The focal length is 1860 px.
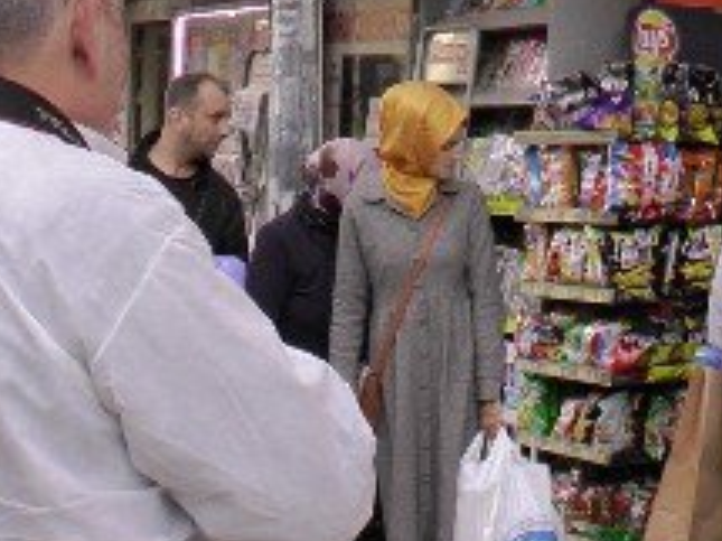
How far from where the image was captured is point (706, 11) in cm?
750

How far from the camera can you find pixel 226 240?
23.0 feet

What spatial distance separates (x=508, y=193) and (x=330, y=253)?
169 cm

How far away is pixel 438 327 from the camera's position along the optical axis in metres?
6.00

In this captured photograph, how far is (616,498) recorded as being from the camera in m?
7.11

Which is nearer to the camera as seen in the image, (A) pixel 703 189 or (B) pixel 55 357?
(B) pixel 55 357

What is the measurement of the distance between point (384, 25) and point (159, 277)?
27.4 feet

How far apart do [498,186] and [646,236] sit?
1.09 metres

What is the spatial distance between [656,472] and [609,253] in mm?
916

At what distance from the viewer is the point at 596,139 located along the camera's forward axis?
703cm

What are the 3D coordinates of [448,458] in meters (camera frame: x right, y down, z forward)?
(0.28, 0.61, 6.03)

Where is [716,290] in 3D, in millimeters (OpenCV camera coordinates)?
(1192, 68, 6161)

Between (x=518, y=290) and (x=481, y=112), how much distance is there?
1467mm

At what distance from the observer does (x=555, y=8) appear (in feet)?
25.3

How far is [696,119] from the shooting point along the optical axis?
7137 millimetres

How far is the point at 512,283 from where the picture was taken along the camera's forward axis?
25.7ft

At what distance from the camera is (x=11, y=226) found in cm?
193

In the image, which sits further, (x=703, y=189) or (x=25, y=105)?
(x=703, y=189)

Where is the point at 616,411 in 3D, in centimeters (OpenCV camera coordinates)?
(98, 54, 708)

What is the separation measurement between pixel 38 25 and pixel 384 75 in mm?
8332
